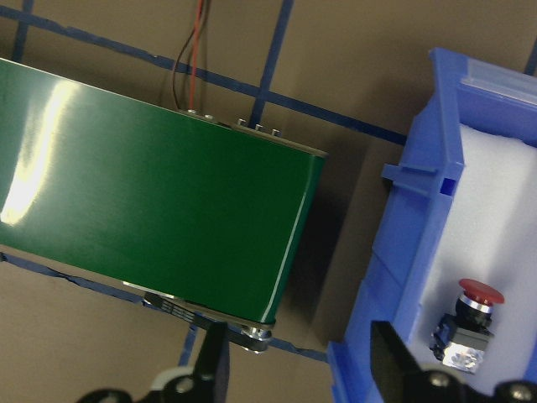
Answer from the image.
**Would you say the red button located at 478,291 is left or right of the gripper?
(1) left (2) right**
(2) right

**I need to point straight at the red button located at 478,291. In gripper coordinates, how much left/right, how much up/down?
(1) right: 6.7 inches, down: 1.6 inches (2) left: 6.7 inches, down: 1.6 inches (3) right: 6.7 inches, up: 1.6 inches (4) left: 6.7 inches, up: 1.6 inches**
(1) right: 6.7 inches, down: 1.6 inches

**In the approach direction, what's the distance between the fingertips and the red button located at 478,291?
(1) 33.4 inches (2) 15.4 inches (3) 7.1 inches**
(3) 7.1 inches

